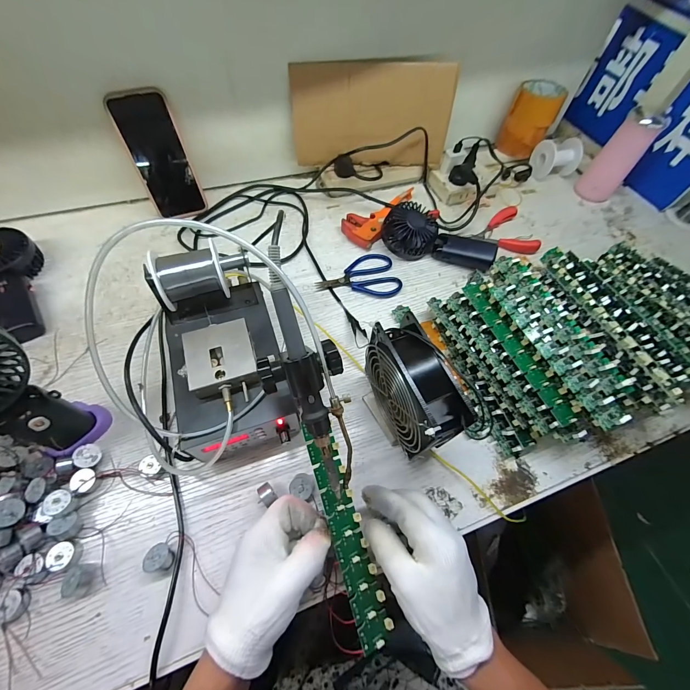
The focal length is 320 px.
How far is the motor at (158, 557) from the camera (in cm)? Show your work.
Edge pixels: (143, 558), (174, 558)
Real span ≈ 2.9 cm
Apparent span = 174 − 143 = 31 px
Depth = focal length × real span ÷ apparent span = 320 × 2.9 ÷ 31 = 29.9 cm
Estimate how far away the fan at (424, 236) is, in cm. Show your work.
Edge pixels: (385, 216), (489, 268)
Real span ≈ 18.7 cm
Apparent span = √((489 − 385)² + (268 − 216)²) = 116 px
Depth = focal length × real span ÷ apparent span = 320 × 18.7 ÷ 116 = 51.6 cm
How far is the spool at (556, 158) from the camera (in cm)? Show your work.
Edge pixels: (529, 158), (582, 158)
Real span ≈ 10.6 cm
Apparent span = 582 − 529 = 53 px
Depth = focal length × real span ÷ apparent span = 320 × 10.6 ÷ 53 = 64.0 cm
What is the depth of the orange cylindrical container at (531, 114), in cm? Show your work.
Edge pixels: (548, 80), (510, 157)
Real span ≈ 16.9 cm
Apparent span = √((548 − 510)² + (157 − 80)²) = 86 px
Depth = focal length × real span ÷ apparent span = 320 × 16.9 ÷ 86 = 62.9 cm
